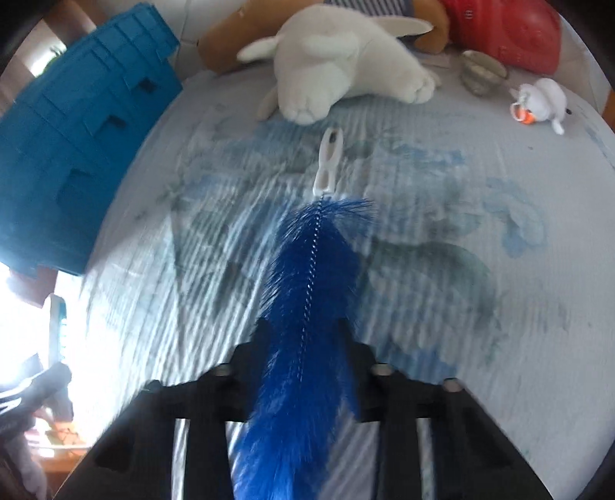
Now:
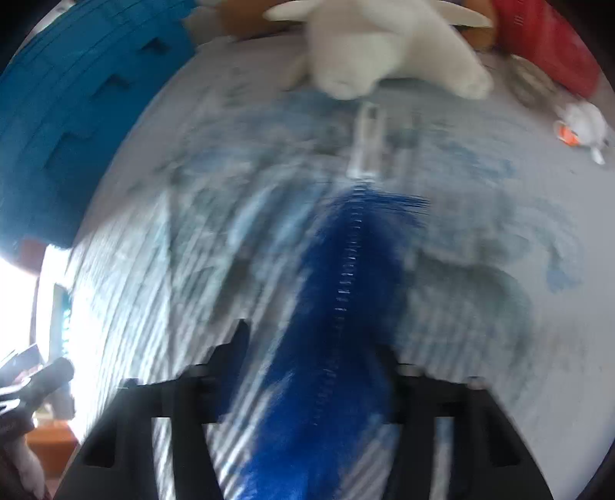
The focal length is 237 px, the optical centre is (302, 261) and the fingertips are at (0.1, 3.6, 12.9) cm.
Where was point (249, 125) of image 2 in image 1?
[233, 155]
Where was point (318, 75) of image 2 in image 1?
[284, 106]
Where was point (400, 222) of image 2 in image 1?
[354, 222]
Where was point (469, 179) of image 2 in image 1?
[418, 173]
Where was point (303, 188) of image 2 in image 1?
[278, 202]
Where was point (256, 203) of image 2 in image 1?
[242, 218]
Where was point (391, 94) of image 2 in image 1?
[348, 112]
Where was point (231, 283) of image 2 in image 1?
[227, 283]
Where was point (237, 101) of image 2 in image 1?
[222, 134]
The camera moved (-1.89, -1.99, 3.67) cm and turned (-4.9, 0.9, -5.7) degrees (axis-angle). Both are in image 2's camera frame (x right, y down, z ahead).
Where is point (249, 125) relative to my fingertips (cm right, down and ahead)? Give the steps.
Match in image 1: (233, 155)
Lens distortion: noticeable, but triangulation still works here
With the camera's turn undone = (233, 155) rotated by (4.9, -0.9, 5.7) degrees = (238, 122)
Disparity in x = 238 - 249 = -11 px
Pixels from centre = 238 - 302 = -64 px
Depth = (focal length · move right - pixels from centre · move ahead) / disparity = (237 · (-1.89) - (-64) · 3.67) / (-11) = (-447.93 - (-234.88)) / (-11) = -213.05 / (-11) = 19.4 cm
Right of the camera ≈ -5.0 cm
Down from the camera ≈ -12.9 cm
Offset = (right, down, depth) - fingertips = (-5.0, -12.9, 19.4) - (0.1, 3.6, 12.9) = (-5.1, -16.5, 6.5) cm
Would closing now pinch that exact spot? no
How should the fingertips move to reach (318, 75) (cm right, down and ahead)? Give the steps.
Match in image 1: (284, 106)
Lens distortion: too large to triangulate
Depth ≈ 15.0 cm
Right of the camera ≈ 1.3 cm
Down from the camera ≈ -15.3 cm
Offset = (right, down, depth) - fingertips = (1.3, -15.3, 15.0) - (0.1, 3.6, 12.9) = (1.2, -18.9, 2.1) cm
Would closing now pinch that exact spot? no
